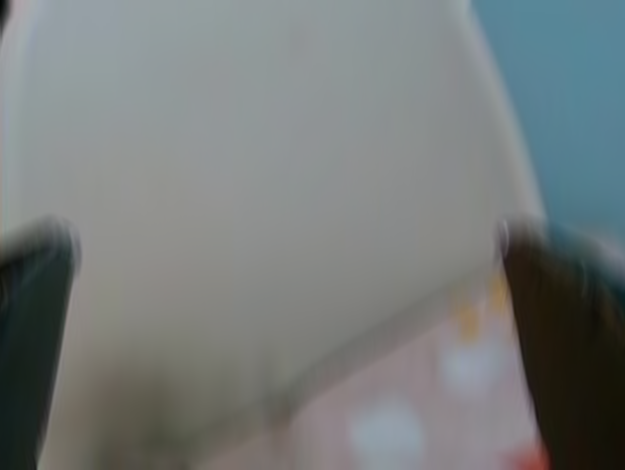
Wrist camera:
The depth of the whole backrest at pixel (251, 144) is 35.7cm.
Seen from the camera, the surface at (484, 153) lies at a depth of 40.9cm.
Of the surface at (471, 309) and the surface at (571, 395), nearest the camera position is the surface at (571, 395).
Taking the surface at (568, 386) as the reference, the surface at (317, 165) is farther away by 28.2cm.
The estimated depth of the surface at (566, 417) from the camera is 9.4cm.
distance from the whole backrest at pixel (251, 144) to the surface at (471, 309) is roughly 17.8cm
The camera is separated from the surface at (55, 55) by 30.5cm.
